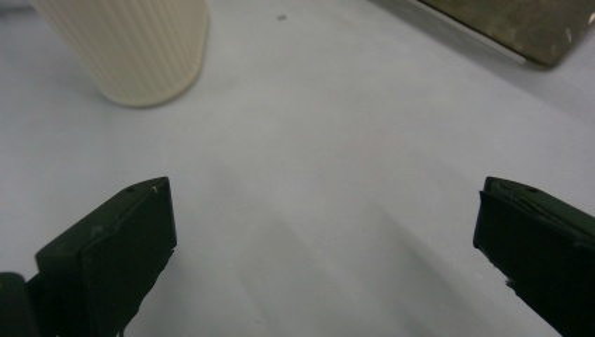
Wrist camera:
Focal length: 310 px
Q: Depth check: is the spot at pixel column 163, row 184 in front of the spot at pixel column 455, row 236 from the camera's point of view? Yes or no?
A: yes
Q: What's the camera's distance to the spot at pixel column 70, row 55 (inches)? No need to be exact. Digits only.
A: 7
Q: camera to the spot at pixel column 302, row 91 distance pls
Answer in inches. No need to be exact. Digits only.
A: 6
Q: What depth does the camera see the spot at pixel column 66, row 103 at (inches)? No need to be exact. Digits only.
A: 6
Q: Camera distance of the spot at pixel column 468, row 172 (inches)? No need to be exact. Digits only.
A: 5
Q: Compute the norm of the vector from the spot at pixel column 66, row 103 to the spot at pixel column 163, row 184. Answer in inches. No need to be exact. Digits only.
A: 5
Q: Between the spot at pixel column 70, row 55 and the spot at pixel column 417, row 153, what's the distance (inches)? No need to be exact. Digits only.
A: 8
